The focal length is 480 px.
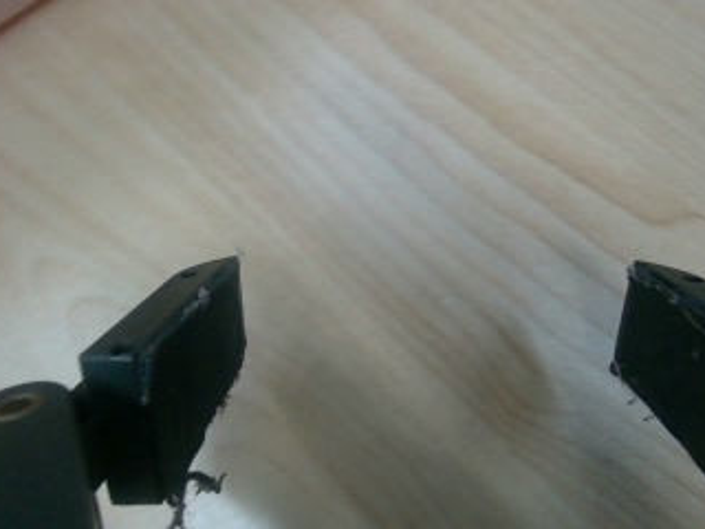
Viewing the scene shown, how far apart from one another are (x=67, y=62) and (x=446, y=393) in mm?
141

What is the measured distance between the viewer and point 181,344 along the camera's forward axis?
0.073 metres

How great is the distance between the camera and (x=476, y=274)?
124 millimetres

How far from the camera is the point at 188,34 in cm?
14.6

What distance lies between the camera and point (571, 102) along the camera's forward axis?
139 mm

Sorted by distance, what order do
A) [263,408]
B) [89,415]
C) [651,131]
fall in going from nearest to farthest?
1. [89,415]
2. [263,408]
3. [651,131]

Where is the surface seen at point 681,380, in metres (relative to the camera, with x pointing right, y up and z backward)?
(0.055, -0.019, -0.075)

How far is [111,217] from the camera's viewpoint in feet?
0.422

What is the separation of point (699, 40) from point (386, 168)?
0.113m

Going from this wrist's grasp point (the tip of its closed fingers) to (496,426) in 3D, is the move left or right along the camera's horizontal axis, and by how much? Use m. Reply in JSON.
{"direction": "right", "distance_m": 0.019}

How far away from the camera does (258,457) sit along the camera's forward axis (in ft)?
0.364

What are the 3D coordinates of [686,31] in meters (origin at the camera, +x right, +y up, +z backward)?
(0.108, 0.075, -0.147)

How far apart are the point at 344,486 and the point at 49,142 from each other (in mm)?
119

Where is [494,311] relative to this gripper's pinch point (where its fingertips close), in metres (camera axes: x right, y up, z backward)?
(0.021, -0.006, -0.009)

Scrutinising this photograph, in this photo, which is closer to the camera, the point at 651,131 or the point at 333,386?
the point at 333,386

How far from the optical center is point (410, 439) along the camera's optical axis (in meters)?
0.112

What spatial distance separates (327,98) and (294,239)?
0.145ft

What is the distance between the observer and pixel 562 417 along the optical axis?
4.45 inches

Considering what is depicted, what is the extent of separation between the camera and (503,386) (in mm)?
115

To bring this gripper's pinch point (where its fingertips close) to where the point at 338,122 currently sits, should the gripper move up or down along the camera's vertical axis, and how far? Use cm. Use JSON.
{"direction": "up", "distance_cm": 4.7}

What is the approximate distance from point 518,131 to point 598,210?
32 millimetres

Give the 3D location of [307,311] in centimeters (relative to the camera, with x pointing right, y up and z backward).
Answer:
(-1.1, -1.2, -12.1)

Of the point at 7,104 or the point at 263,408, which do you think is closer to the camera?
the point at 263,408

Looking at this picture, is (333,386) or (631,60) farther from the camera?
(631,60)

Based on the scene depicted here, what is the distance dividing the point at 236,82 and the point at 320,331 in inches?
3.03

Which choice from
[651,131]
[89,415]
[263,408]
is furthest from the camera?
[651,131]

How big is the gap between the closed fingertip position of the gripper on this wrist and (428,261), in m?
0.016
